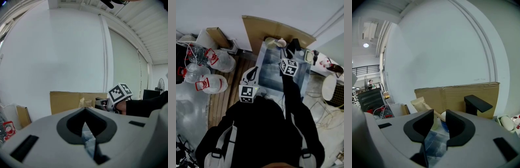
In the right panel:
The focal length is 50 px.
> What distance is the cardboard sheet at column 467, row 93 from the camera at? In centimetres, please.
22.0 centimetres.
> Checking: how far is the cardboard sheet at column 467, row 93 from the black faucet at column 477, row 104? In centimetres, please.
12.0 centimetres.
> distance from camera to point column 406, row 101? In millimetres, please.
671 millimetres.
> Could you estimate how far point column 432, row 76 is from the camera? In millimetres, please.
353 millimetres.
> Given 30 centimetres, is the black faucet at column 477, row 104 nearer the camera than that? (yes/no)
Yes.
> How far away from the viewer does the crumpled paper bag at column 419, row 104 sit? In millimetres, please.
171 millimetres.
